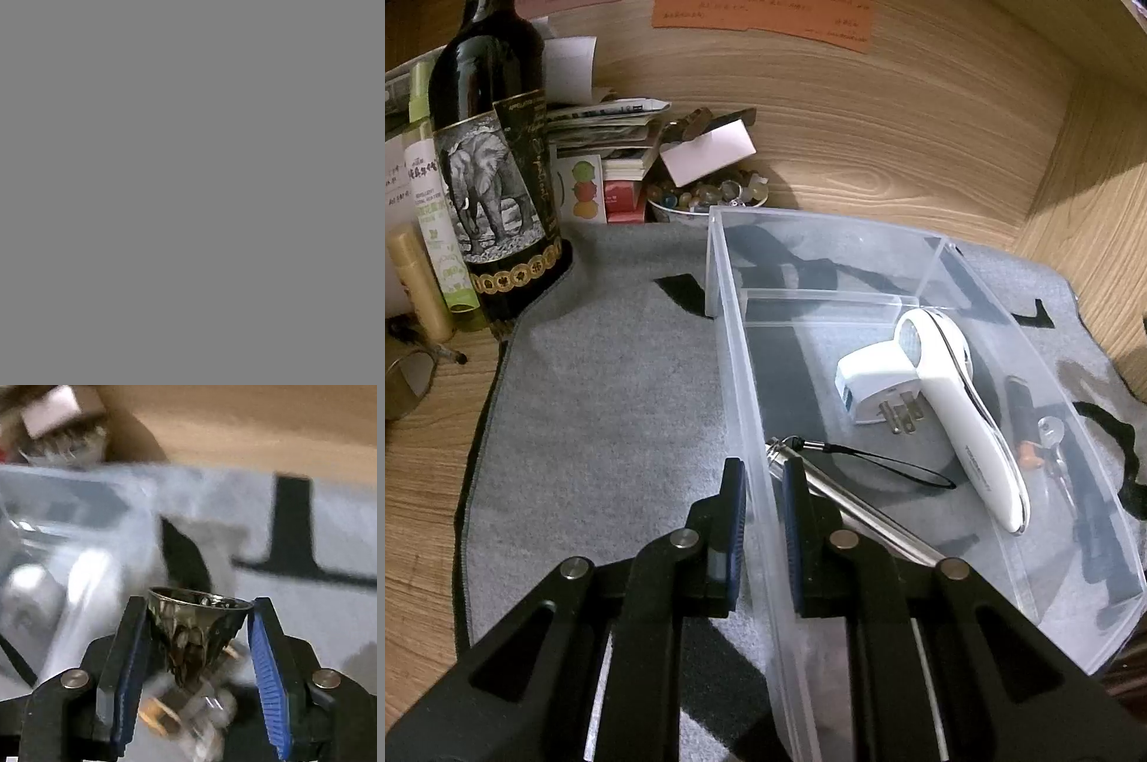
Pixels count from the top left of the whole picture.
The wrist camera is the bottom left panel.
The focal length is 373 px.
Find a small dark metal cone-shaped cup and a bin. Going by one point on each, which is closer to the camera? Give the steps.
Small dark metal cone-shaped cup: at (194, 626), depth ≈ 10.5 cm
Bin: at (62, 506), depth ≈ 30.2 cm
Comparison: 10.5 < 30.2
Answer: small dark metal cone-shaped cup
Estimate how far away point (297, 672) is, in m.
0.079
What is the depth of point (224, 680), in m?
0.225
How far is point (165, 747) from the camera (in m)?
0.188
